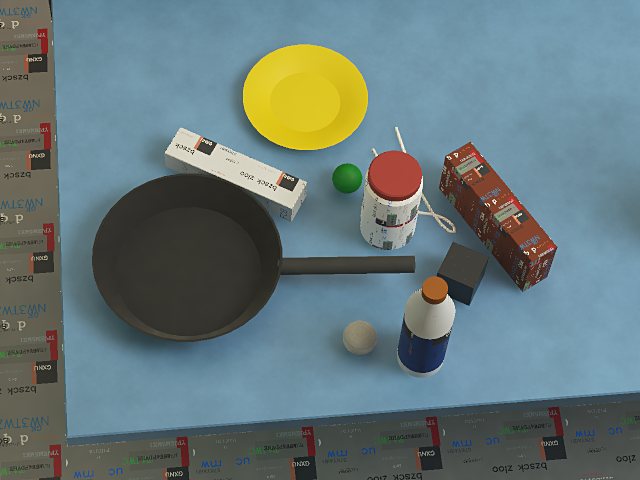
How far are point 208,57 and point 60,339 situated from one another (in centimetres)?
73.3

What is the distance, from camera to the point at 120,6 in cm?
239.1

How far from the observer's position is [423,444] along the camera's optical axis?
282.2 cm

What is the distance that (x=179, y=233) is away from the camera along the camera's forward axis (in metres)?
2.221

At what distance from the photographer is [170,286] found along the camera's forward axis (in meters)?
2.184

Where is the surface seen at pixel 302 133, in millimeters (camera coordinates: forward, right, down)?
(2298, -23, -143)

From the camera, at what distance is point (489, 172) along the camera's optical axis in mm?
2188

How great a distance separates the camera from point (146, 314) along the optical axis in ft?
7.102

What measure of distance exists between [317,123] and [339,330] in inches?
12.06

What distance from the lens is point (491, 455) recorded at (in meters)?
2.818

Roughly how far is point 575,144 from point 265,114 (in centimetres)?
42.0

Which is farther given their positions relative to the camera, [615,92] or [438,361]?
[615,92]

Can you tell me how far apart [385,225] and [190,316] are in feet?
0.892

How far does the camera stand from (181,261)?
2202 mm

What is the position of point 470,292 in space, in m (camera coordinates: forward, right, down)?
(2.160, 0.190, 0.066)

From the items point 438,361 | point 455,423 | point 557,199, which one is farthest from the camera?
point 455,423

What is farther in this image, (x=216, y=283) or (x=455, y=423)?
(x=455, y=423)
